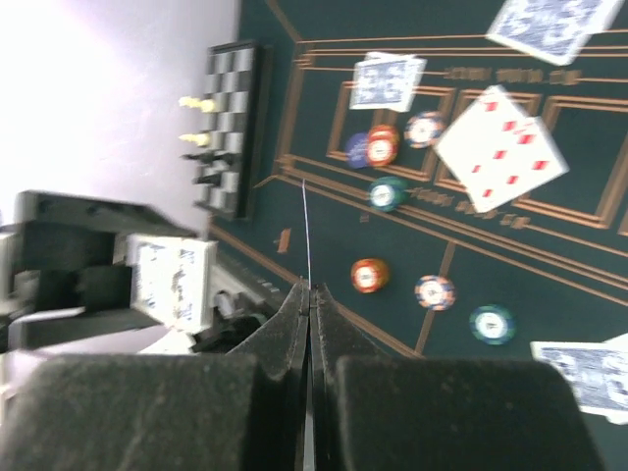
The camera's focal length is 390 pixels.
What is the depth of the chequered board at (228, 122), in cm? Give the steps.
True size: about 30.9 cm
Opposite edges: (219, 214), (236, 43)
Size in the image = sqrt((236 - 219)^2 + (214 - 43)^2) = 172 px
Depth = focal length * true size / size in the image = 390 * 30.9 / 172 = 70.1 cm
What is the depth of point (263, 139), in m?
0.692
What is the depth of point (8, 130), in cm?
60.8
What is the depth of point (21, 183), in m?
0.642
